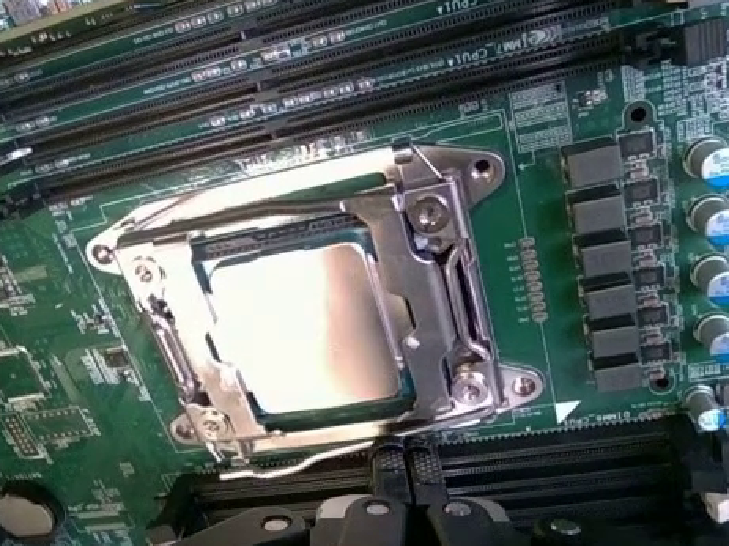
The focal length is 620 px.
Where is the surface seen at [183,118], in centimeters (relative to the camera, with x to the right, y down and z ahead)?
(-4.0, -3.4, 13.6)

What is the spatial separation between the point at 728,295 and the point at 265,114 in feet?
0.347

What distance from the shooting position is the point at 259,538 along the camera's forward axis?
0.303ft

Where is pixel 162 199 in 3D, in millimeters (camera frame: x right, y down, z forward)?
(-48, -18, 146)

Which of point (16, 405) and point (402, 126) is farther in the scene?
point (16, 405)

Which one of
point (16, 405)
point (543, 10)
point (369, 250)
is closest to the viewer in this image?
point (543, 10)

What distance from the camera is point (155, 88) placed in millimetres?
133

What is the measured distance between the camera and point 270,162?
0.138 m

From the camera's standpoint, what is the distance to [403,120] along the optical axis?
131 millimetres

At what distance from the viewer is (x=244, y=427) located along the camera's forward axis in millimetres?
165

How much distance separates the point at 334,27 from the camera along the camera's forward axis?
0.124 meters

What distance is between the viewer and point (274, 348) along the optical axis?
15.2 cm

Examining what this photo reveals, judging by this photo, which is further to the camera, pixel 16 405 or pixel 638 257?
pixel 16 405

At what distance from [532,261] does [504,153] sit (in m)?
0.026

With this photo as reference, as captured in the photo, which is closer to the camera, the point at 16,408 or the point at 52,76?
the point at 52,76

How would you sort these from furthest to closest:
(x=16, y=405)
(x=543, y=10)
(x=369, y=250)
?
(x=16, y=405)
(x=369, y=250)
(x=543, y=10)

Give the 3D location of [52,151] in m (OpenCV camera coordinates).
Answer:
(-0.072, -0.028, 0.142)

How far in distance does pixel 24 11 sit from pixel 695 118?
0.142m

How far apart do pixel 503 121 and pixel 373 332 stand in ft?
0.182

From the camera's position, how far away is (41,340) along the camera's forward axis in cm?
17.0

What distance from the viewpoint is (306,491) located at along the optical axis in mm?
178
